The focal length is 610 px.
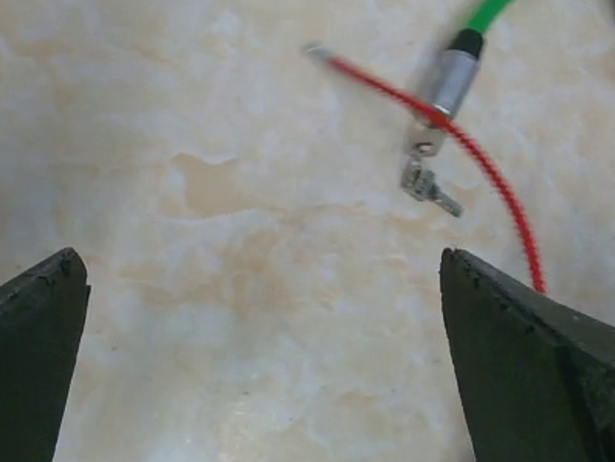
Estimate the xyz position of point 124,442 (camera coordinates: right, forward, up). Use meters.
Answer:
(-0.075, 0.248, -0.086)

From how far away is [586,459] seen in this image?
85mm

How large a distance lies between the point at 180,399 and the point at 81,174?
0.10 m

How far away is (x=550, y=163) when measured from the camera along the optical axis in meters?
0.38

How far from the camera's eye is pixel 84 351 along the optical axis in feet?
0.80

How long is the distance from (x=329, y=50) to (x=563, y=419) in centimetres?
25.2

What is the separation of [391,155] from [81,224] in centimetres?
16.2

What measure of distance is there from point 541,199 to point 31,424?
1.066ft

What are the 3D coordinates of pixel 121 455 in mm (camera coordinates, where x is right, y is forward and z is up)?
(-76, 247, -91)

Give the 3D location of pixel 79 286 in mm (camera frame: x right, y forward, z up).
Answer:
(-54, 141, -13)

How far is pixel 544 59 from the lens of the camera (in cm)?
38.4

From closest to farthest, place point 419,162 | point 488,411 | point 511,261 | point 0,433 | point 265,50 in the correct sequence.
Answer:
point 0,433, point 488,411, point 265,50, point 419,162, point 511,261

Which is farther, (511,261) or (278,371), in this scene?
(511,261)

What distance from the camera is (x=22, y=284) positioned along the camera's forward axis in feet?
0.38

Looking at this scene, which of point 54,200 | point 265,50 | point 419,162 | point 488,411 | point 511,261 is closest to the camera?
point 488,411

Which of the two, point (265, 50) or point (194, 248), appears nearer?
point (194, 248)

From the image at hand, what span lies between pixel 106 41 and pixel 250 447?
19.1 cm

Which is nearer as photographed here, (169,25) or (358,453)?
(169,25)

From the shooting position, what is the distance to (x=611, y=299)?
389 mm

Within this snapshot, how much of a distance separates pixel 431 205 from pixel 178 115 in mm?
145

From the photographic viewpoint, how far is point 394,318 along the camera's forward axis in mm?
314

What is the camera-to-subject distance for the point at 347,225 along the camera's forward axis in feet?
1.00

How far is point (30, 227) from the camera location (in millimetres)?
237
